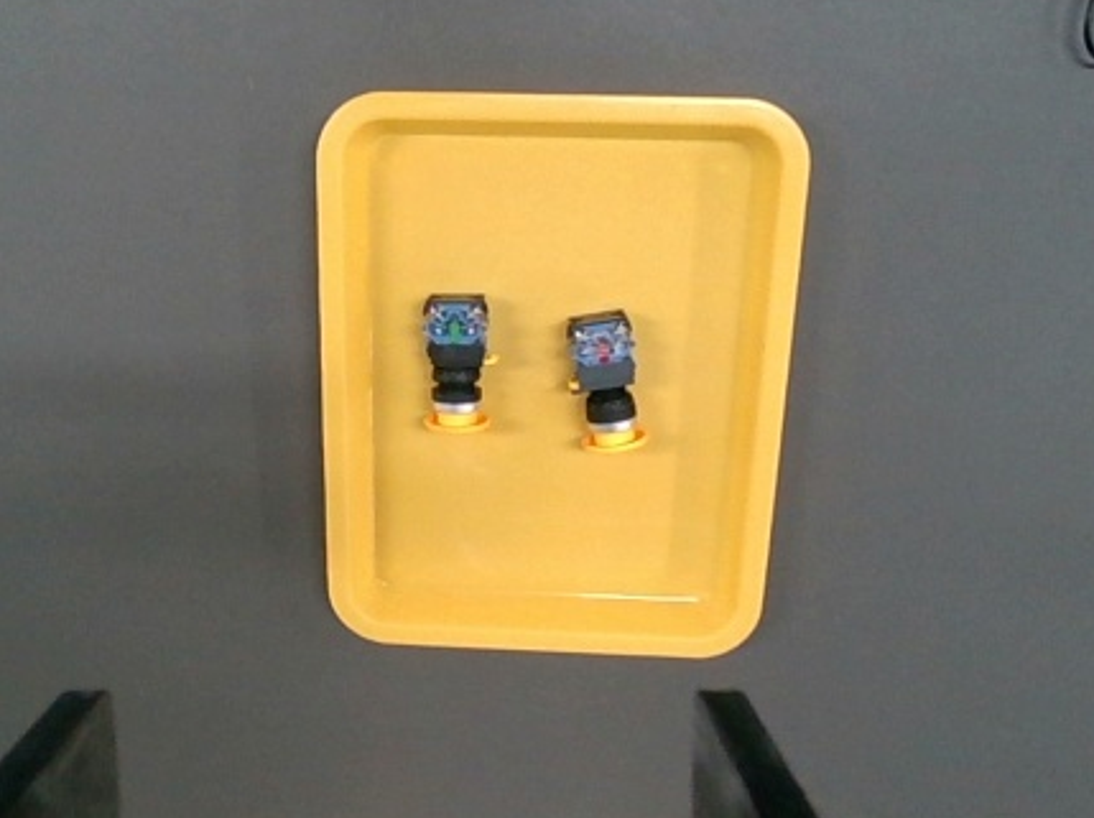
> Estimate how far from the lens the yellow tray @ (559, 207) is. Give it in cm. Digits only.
56.7
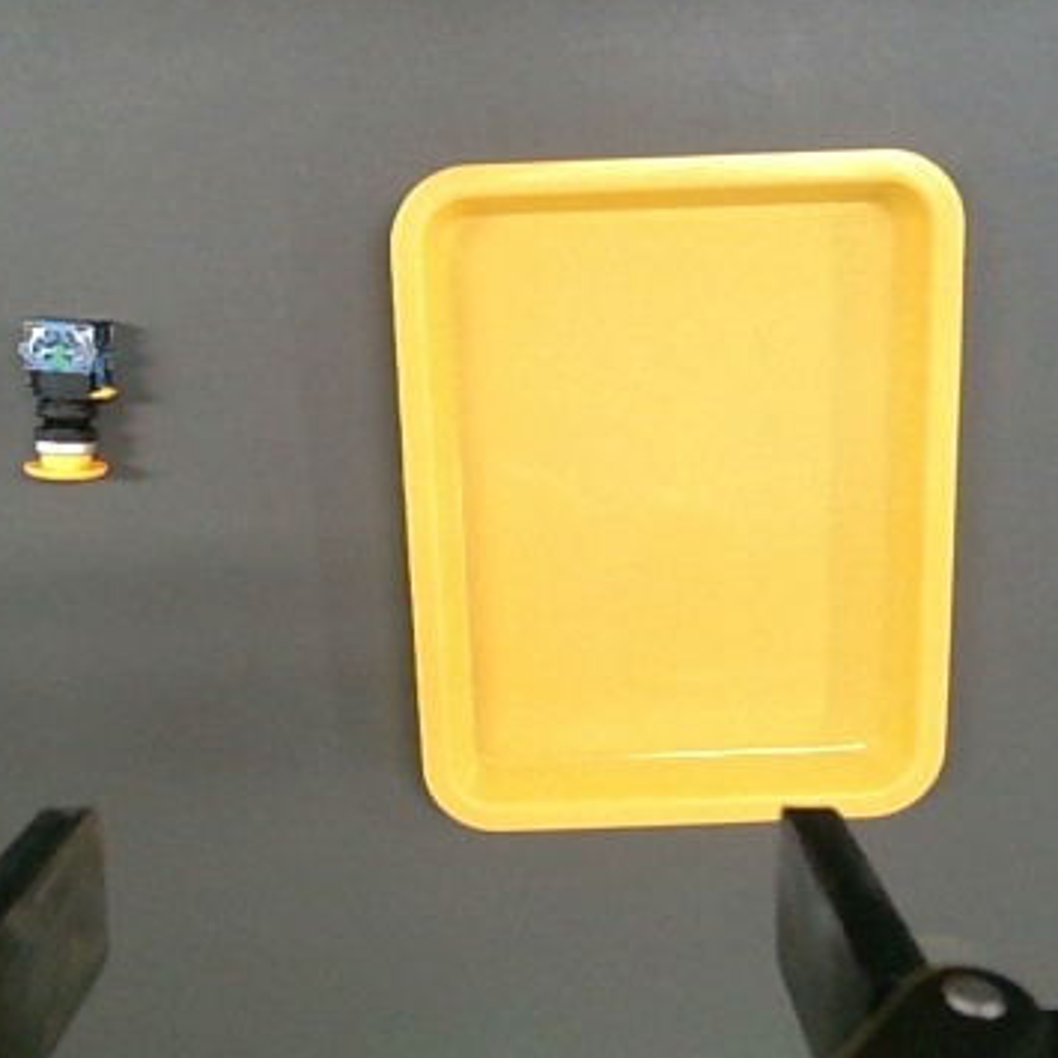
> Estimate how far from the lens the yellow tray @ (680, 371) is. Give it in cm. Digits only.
57.3
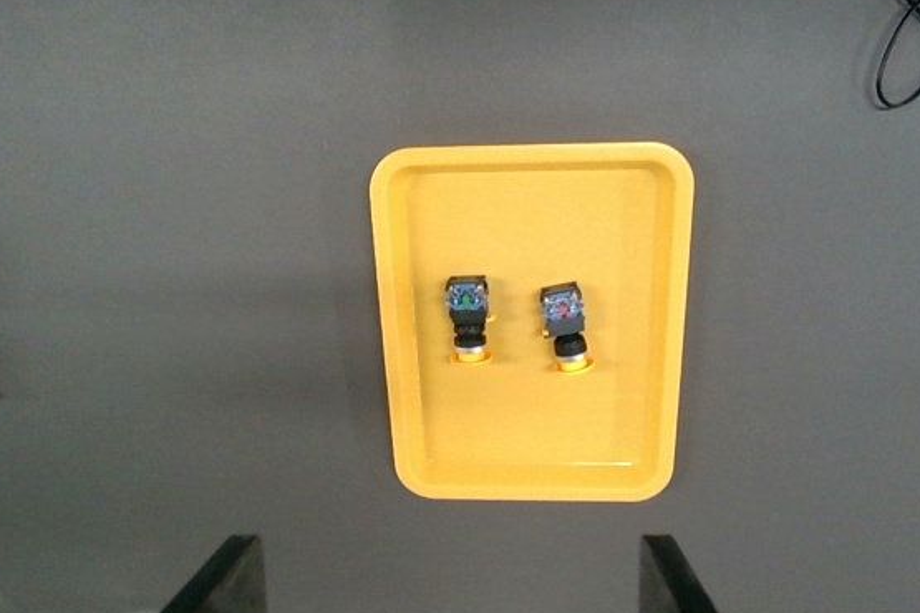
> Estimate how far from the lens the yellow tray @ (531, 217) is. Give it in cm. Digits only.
56.1
